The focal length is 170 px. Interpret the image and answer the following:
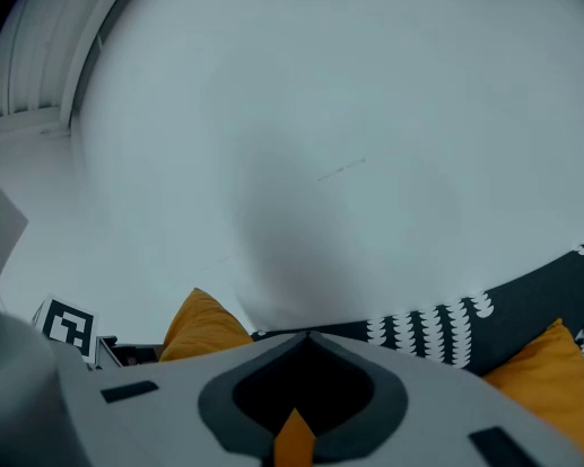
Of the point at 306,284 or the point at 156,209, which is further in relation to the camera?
the point at 156,209

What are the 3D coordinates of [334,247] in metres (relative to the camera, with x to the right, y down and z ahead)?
(0.095, 0.031, 0.366)

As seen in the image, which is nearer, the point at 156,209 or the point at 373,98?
the point at 373,98

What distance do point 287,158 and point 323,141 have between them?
3.27 inches

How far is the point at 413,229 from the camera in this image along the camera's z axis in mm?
288

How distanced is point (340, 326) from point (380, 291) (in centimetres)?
15.6

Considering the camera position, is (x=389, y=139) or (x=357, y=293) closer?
(x=389, y=139)

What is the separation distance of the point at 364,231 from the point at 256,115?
0.347 m

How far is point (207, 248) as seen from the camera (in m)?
0.533

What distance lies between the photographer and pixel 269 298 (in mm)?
491

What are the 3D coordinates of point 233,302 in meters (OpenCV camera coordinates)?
(-0.215, 0.244, 0.569)

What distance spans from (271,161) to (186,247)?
447 mm

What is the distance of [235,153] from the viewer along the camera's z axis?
0.395 metres

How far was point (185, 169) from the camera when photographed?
474mm

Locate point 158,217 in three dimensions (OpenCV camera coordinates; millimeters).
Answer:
(-533, -74, 602)

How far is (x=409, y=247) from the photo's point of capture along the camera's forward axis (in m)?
0.299

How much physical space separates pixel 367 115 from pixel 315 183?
16.5cm

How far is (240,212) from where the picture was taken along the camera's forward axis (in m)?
0.439

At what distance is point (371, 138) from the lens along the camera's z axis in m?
0.276

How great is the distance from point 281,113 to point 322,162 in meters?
0.140

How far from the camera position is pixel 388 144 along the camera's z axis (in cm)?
26.7
